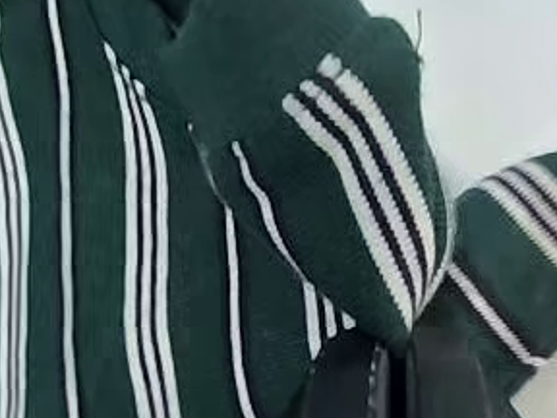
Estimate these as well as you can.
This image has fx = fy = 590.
pixel <196, 316> range from camera: 12.6 cm
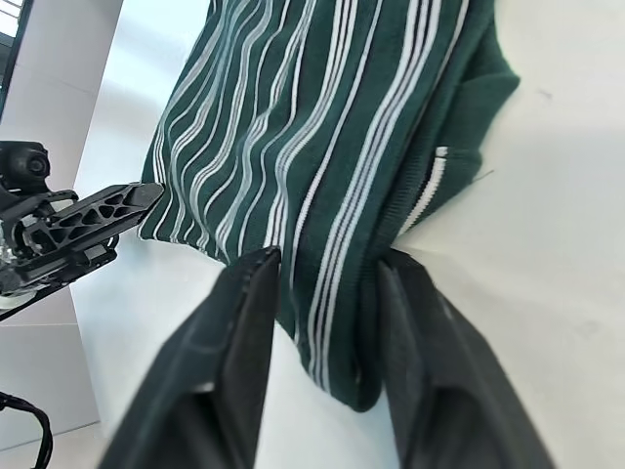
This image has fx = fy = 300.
pixel <559, 247> range from camera: 6.9 cm
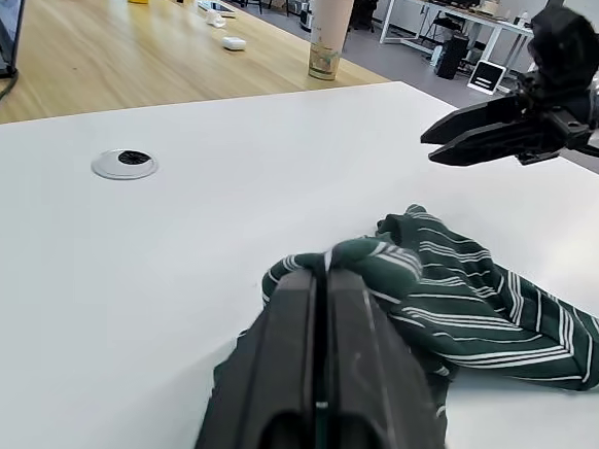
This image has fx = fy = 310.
pixel <96, 252> range from camera: 24.4 cm
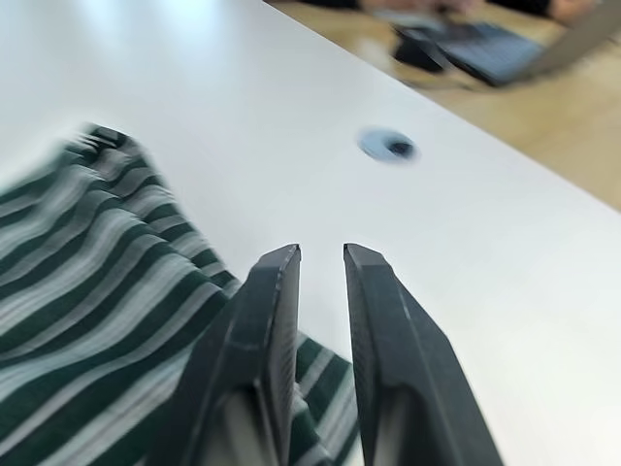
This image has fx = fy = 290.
the striped cloth at <87, 262> range from camera: 16.1 cm
